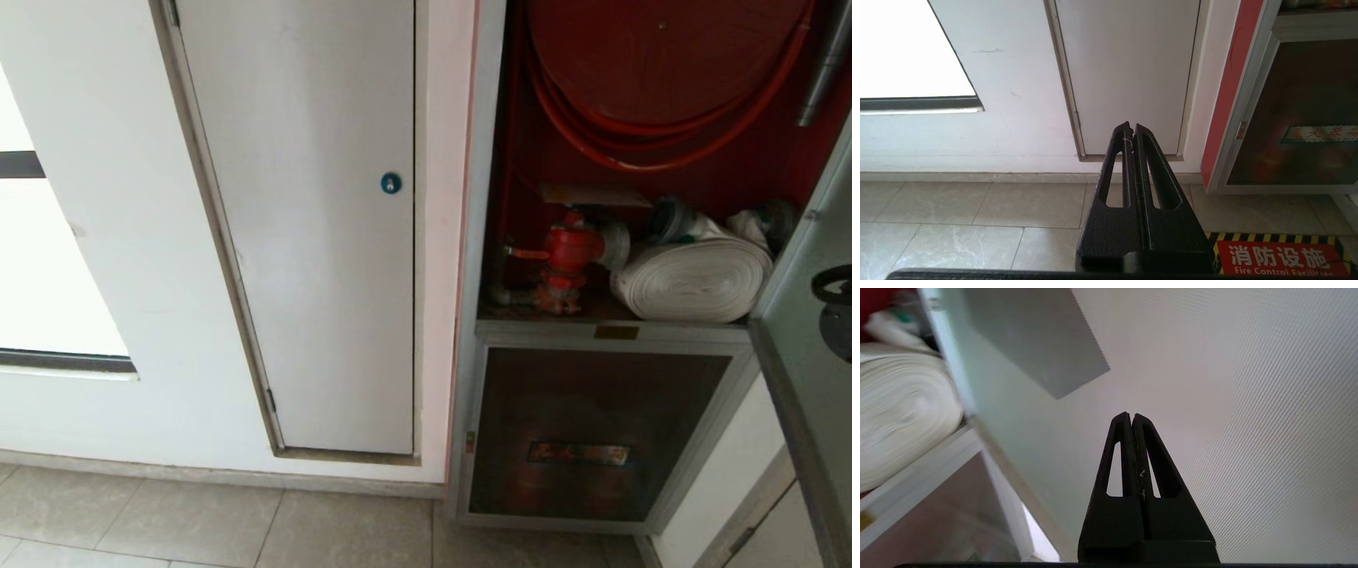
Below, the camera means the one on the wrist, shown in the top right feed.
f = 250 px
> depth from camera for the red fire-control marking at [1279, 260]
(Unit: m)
1.127 m
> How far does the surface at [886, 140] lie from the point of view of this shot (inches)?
55.7 in
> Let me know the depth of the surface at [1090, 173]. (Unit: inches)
58.2 in
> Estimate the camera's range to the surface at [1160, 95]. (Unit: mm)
1138 mm
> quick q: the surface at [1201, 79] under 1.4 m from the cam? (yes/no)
yes
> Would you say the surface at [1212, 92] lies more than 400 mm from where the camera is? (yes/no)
yes
